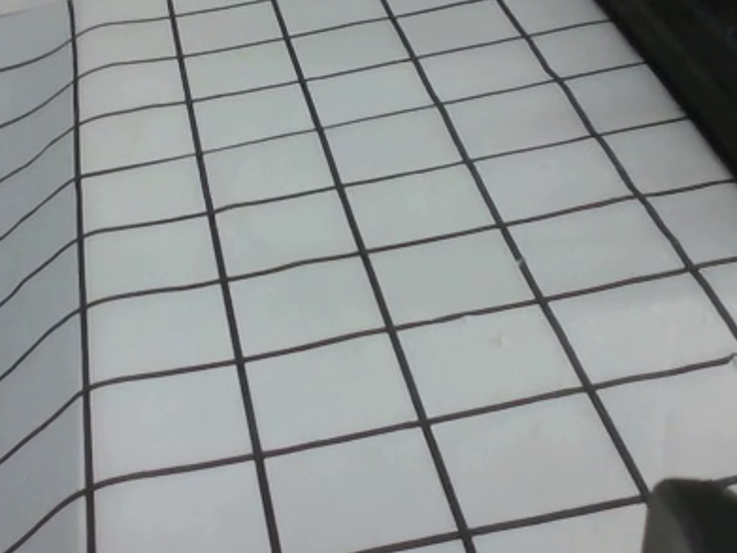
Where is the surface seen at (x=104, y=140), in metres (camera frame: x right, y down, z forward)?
(-0.104, -0.054, 0.446)

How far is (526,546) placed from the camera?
0.288 metres

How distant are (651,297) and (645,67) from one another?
0.447 ft

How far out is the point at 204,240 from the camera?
39.1 cm

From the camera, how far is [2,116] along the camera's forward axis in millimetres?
468

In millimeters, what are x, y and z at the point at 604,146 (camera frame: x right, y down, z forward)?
(85, -47, 420)

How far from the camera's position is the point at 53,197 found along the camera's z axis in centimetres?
41.9

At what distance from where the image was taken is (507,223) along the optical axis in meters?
0.388

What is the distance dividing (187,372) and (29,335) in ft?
0.192

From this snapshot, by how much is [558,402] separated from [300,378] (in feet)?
0.244

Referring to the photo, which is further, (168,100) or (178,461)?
(168,100)

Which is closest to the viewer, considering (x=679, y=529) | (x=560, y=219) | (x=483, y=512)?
(x=679, y=529)

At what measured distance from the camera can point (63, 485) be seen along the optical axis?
312 millimetres

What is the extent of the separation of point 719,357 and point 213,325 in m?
0.150

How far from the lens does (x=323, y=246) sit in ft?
1.263

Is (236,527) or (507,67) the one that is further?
(507,67)

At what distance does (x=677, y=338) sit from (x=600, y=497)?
6.5 centimetres

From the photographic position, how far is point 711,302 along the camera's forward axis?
0.352 meters

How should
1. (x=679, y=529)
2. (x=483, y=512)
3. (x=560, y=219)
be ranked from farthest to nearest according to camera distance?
(x=560, y=219) → (x=483, y=512) → (x=679, y=529)

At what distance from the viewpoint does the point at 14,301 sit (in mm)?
376

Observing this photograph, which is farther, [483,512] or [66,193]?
[66,193]

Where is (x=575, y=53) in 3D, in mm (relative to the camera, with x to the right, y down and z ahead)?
(83, -90, 470)

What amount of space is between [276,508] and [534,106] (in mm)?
208
